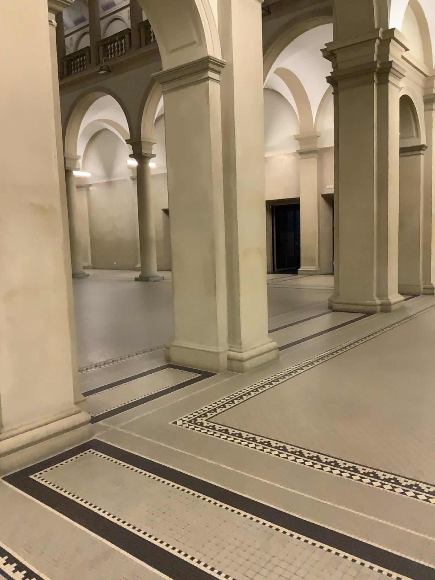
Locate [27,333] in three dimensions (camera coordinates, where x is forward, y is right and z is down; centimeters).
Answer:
(323, -127, 33)

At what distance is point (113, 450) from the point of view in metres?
3.30

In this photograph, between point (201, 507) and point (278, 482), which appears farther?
point (278, 482)

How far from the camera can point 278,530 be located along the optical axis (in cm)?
237

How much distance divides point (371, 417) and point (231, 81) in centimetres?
351

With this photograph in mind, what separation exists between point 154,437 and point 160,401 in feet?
2.48

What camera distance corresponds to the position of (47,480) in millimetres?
2916

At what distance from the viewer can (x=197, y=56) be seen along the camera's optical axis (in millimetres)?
4898

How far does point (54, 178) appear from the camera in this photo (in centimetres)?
333

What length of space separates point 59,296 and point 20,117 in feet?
3.96

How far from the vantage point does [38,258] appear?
3.26 m

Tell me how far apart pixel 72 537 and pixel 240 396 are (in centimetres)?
216

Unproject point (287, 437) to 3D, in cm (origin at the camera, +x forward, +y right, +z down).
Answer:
(342, 50, 109)

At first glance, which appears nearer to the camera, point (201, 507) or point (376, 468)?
point (201, 507)

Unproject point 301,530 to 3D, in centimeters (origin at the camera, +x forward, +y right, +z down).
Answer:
(236, 41, 121)

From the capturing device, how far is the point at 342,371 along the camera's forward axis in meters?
4.90

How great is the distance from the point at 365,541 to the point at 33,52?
3441 millimetres

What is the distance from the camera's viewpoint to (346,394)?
4262 millimetres

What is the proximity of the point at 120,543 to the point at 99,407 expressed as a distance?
185cm

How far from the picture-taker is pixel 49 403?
336 centimetres
